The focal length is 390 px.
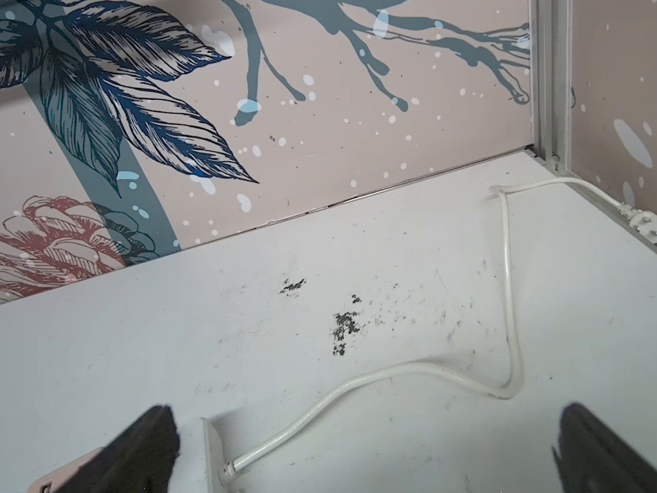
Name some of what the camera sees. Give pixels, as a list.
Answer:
- small white wall plug [645,226]

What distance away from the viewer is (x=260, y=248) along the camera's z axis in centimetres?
51.3

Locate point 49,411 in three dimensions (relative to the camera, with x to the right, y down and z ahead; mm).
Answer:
(-253, 138, 400)

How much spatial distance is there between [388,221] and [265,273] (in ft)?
0.515

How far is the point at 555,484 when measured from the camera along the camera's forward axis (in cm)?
22.2

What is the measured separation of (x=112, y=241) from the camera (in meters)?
0.609

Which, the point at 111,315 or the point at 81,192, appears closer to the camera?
the point at 111,315

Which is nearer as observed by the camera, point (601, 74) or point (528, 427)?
point (528, 427)

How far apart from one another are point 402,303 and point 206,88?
363 millimetres

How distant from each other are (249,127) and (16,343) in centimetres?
36.4

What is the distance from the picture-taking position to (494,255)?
0.373 metres

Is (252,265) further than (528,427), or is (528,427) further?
(252,265)

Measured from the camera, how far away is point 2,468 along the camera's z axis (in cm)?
36.5

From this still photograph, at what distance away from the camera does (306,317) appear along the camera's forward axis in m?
0.390

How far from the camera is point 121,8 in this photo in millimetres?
458

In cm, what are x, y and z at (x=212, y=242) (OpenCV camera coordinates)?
(-15.9, -0.9, 56.2)

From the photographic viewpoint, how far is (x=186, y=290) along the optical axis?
0.488 m

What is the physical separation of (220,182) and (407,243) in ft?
0.959
